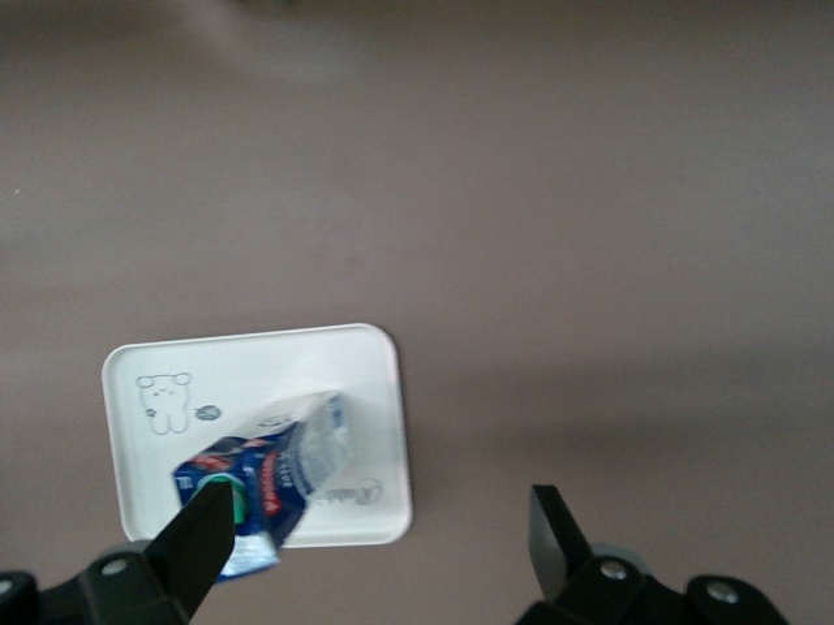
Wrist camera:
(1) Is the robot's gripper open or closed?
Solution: The gripper is open, with its two fingers spread wide apart.
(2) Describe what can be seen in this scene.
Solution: A white rectangular tray with a simple bear drawing sits on a plain brownish-grey surface. A crumpled blue and clear plastic package rests partly on the tray and hangs over its lower edge. Two black gripper fingers reach in from the bottom of the view.
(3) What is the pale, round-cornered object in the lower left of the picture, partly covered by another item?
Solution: A white tray
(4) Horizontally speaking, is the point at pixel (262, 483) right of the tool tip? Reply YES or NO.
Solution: NO
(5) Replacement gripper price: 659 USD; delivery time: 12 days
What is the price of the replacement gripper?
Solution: The replacement gripper costs 659 USD.
